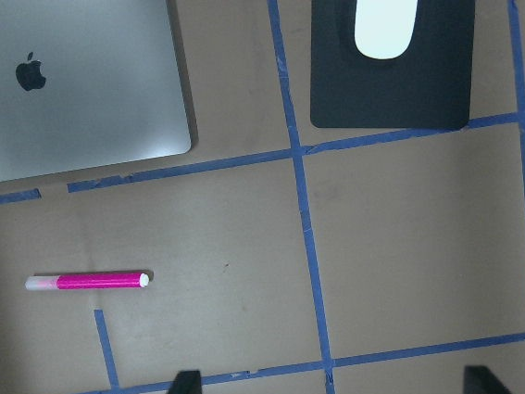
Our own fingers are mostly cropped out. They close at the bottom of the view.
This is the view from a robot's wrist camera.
Q1. offset fingertips→the mouse, gripper frame, all three axes
A rough figure will do.
A1. right 0.07 m, up 0.23 m, forward 0.29 m

